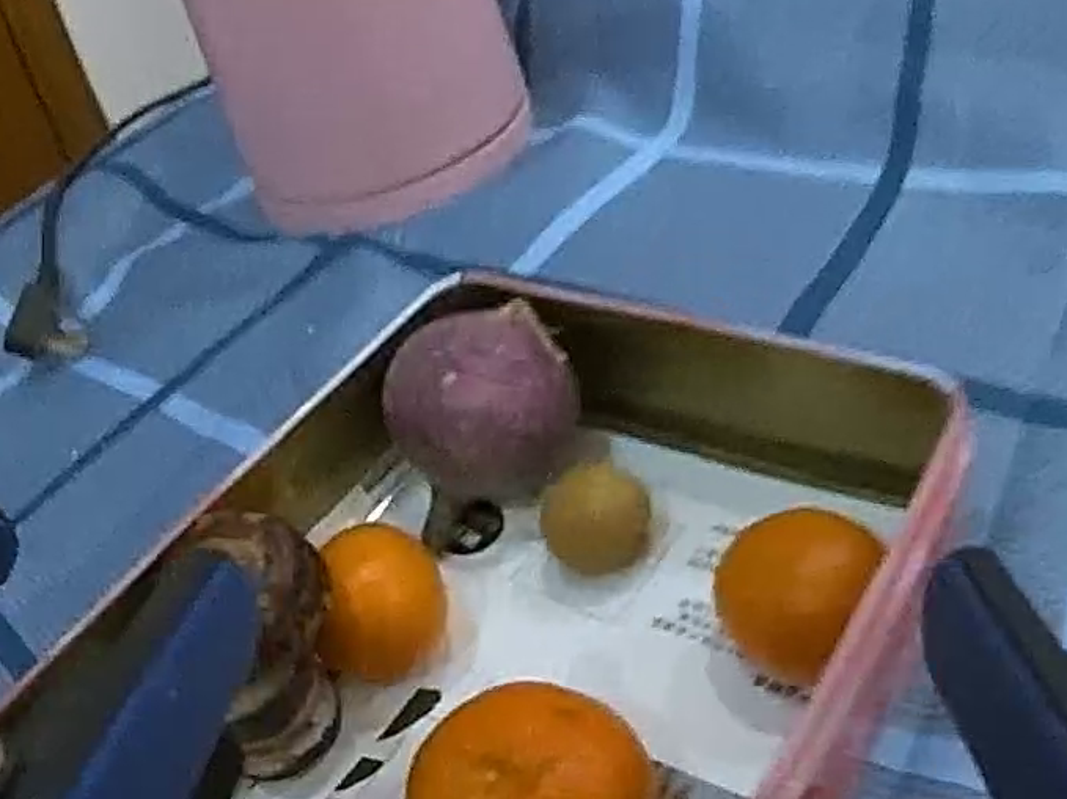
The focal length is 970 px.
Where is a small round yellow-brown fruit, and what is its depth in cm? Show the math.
Pixel: (596, 515)
Edges: (596, 462), (596, 575)
Size in the image = 575 − 462 = 113 px
Real size ≈ 2.7 cm
Distance = focal length × real size / size in the image = 970 × 2.7 / 113 = 23.2 cm
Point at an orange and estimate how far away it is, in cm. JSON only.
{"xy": [535, 784], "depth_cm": 15.0}
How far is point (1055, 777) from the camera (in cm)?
7.3
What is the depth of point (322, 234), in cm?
40.8
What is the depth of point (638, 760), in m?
0.159
